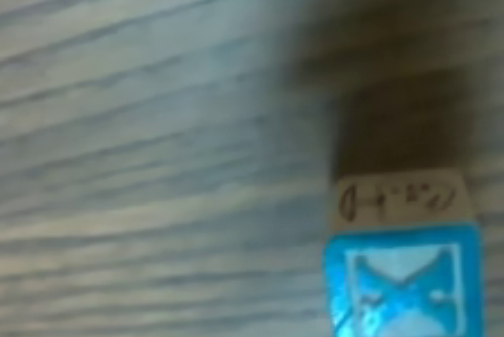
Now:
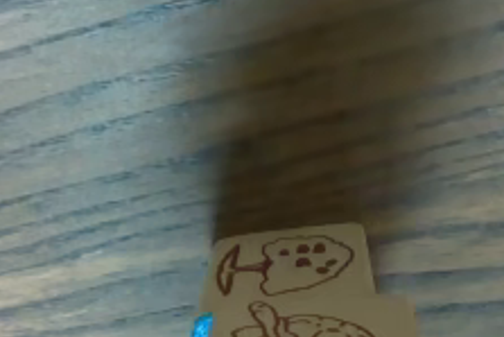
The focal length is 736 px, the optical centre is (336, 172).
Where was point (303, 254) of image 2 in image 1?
[412, 191]
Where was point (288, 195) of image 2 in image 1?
[397, 140]
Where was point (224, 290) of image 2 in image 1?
[348, 218]
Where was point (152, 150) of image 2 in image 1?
[283, 98]
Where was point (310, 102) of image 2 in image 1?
[420, 60]
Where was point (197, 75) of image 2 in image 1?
[326, 34]
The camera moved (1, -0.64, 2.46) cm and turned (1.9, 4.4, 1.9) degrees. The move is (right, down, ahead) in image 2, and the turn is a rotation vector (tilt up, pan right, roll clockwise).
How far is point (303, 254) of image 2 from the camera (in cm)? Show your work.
Same point in image 1: (412, 191)
Lens distortion: small
Corrected for the turn = (412, 191) rotated by (-1.9, -4.4, -1.9) degrees = (356, 214)
Disparity in x = 356 - 303 = 53 px
Pixels from centre = 356 - 336 = 20 px
Depth = (focal length · move right - pixels from centre · move ahead) / disparity = (736 · 1 - 20 · 2.46) / 53 = (736 - 49.2) / 53 = 686.8 / 53 = 13.0 cm
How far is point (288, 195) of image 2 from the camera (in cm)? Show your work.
Same point in image 1: (397, 140)
Lens distortion: small
Corrected for the turn = (397, 140) rotated by (-1.9, -4.4, -1.9) degrees = (340, 163)
Disparity in x = 340 - 288 = 52 px
Pixels from centre = 340 - 336 = 4 px
Depth = (focal length · move right - pixels from centre · move ahead) / disparity = (736 · 1 - 4 · 2.46) / 52 = (736 - 9.84) / 52 = 726.16 / 52 = 14.0 cm
